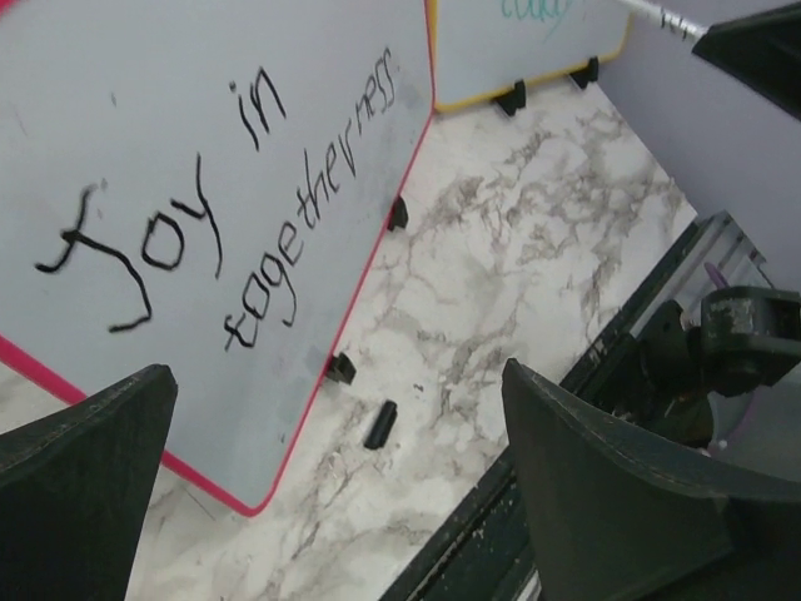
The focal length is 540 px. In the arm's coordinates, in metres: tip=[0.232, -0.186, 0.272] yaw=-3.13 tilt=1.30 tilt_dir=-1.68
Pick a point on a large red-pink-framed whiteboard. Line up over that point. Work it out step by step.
Large red-pink-framed whiteboard: at (119, 165)
Going straight down, the gripper lands at: (224, 451)
Offset right in the image ≈ -0.066 m
Offset up in the image ≈ 0.079 m
Image right, in the arm's axes = (cos(yaw), sin(yaw)) = (cos(-3.13), sin(-3.13)) = (-1.000, -0.012)
Image up, in the arm's axes = (-sin(yaw), cos(yaw)) = (0.012, -1.000)
Move = offset right × image right + offset up × image up = -0.066 × (-1.000, -0.012) + 0.079 × (0.012, -1.000) = (0.067, -0.078) m
New position = tip + move = (0.232, -0.186) + (0.067, -0.078) = (0.299, -0.264) m
Distance to move = √(0.067² + (-0.078)²) = 0.103 m
Lined up before the move (within 0.02 m)? 0.103 ≥ 0.02, so no
